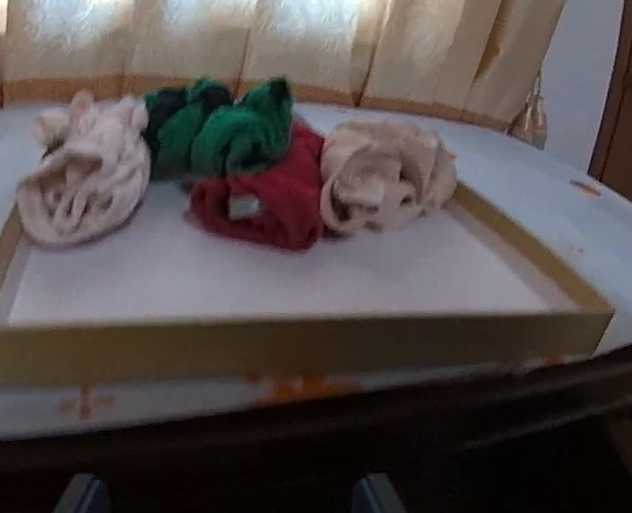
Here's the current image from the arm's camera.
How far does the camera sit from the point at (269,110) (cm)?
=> 30.3 cm
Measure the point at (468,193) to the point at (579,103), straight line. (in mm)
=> 784 mm
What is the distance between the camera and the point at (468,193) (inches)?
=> 14.5 in
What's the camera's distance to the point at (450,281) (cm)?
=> 28.9 cm
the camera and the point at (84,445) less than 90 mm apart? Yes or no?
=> No
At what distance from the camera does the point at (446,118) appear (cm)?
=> 80.6 cm
